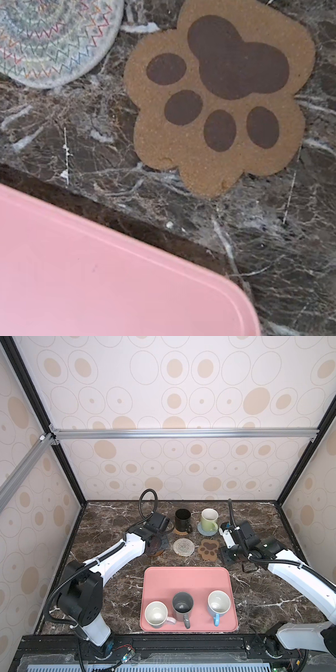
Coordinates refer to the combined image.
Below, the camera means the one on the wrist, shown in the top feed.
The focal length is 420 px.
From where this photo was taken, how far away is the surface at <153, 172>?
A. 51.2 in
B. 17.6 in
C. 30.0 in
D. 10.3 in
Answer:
D.
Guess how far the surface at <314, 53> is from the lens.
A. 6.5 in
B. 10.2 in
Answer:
B.
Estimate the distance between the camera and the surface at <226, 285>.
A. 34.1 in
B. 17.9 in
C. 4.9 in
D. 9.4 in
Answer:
D.
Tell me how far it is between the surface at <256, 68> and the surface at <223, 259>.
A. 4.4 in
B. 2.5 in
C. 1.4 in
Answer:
A.
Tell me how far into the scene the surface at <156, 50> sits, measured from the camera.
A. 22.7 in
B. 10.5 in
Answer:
B.
